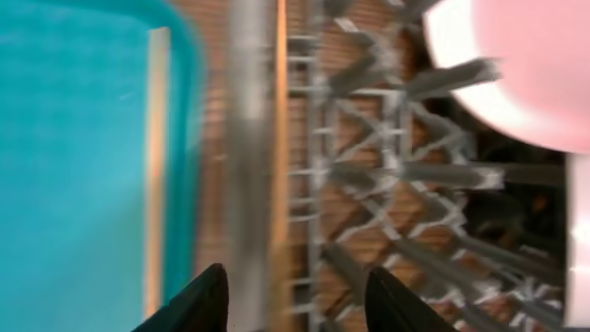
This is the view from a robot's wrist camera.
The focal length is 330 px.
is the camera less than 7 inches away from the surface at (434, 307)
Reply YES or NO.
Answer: NO.
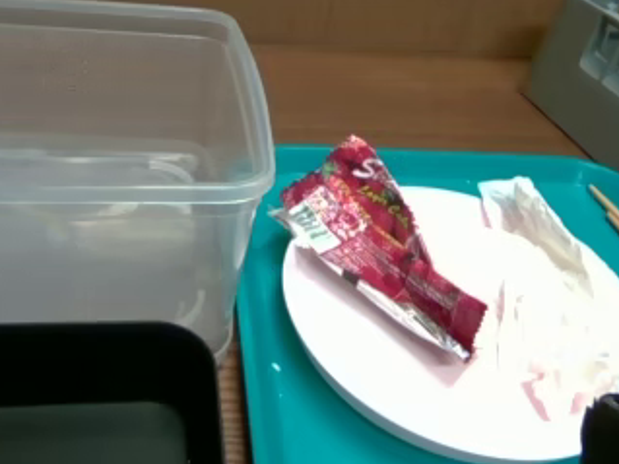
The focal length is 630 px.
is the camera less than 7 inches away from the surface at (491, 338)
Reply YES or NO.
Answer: NO.
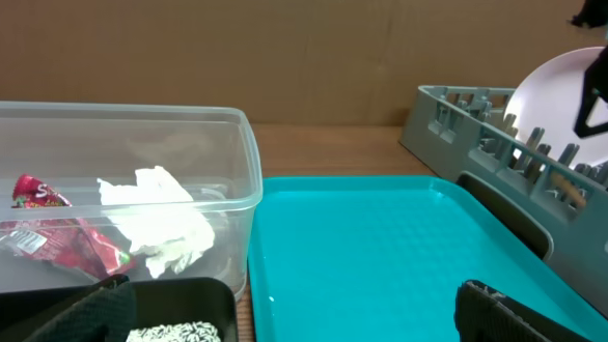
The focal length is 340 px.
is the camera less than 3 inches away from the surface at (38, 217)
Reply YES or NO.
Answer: NO.
